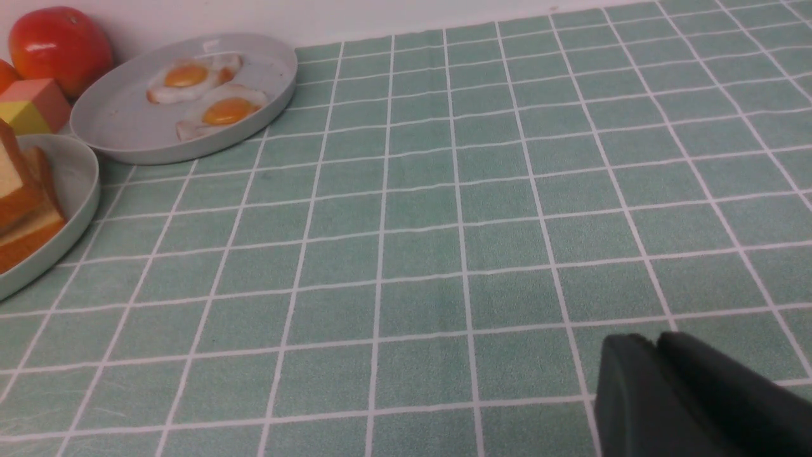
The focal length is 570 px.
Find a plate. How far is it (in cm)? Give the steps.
Position in the image: (125, 125)
Edge pixels: (78, 138), (297, 61)
Size in pixels = √((297 − 78)² + (138 − 61)²) = 232 px
Actual size ≈ 18.5 cm
Distance from the camera = focal length × actual size / size in pixels = 570 × 18.5 / 232 = 45.5 cm
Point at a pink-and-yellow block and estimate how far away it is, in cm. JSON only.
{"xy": [35, 106], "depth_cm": 46.5}
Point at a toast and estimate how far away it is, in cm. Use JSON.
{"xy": [40, 224], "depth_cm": 36.6}
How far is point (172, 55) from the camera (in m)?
0.537
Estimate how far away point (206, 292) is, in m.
0.336
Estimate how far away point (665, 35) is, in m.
0.485
